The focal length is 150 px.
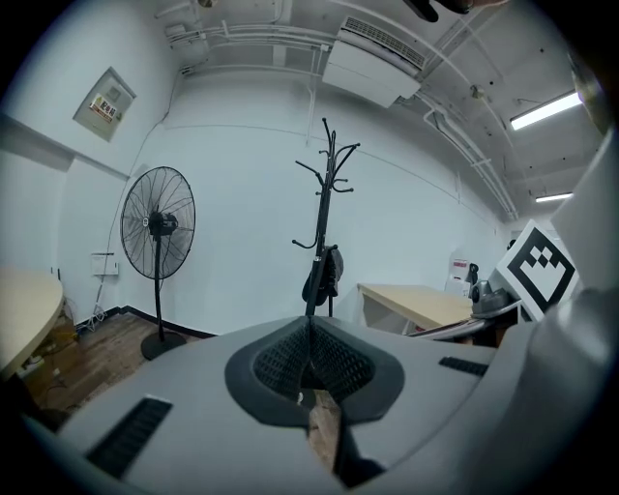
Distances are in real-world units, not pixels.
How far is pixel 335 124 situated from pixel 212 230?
1750mm

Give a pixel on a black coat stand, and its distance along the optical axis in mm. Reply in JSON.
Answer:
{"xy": [325, 222], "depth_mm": 775}

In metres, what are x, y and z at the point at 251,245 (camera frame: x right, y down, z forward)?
(-0.512, 0.003, 1.260)

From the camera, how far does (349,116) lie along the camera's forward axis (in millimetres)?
1444

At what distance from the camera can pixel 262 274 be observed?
1278mm

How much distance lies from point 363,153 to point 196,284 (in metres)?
2.228

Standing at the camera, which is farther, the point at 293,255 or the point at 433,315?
the point at 293,255

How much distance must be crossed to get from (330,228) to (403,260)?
100.2 centimetres

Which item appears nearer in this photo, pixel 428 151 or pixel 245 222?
pixel 245 222

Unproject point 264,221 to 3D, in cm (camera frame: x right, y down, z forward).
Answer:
(-40.2, -20.6, 128.0)

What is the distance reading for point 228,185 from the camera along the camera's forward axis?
47.58 inches

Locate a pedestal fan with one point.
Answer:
[158,224]

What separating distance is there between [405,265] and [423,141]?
2001 millimetres

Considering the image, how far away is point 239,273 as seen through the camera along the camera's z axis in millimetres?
1239

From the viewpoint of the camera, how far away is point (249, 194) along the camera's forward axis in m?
1.248

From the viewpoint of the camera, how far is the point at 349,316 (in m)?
1.438

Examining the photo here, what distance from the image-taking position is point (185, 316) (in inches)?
44.29

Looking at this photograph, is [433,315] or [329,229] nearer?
[433,315]

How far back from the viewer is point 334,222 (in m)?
1.405
